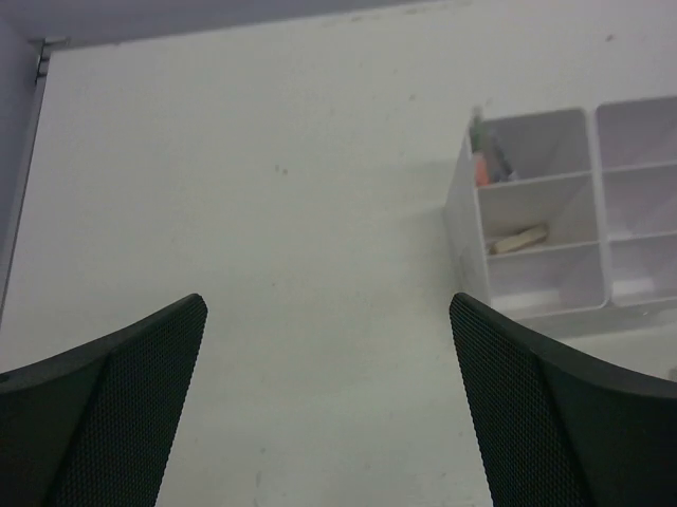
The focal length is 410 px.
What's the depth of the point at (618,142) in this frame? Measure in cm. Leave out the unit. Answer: 35.0
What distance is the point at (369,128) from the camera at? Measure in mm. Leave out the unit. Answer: 481
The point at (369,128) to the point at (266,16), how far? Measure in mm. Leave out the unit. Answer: 249
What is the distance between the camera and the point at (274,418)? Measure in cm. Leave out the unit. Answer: 37.1
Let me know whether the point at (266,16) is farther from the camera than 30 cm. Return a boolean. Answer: True
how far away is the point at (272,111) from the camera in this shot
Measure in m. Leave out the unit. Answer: 0.498
